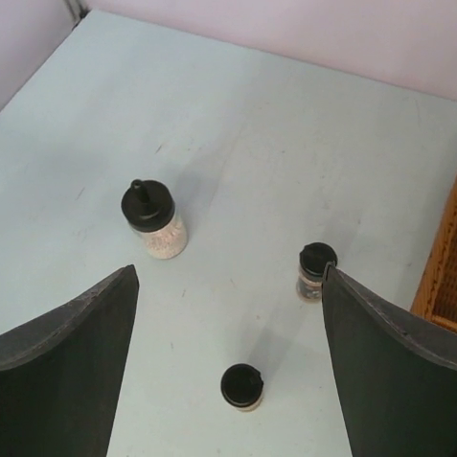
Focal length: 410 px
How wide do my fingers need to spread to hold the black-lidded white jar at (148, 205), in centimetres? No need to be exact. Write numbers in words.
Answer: Six centimetres.
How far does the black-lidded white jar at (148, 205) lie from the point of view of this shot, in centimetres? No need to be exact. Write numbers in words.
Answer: Forty-nine centimetres.
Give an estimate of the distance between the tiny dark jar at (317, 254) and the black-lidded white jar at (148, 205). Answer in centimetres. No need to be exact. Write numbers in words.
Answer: Twenty centimetres.
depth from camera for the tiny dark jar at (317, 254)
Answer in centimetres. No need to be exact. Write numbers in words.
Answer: Forty-five centimetres.
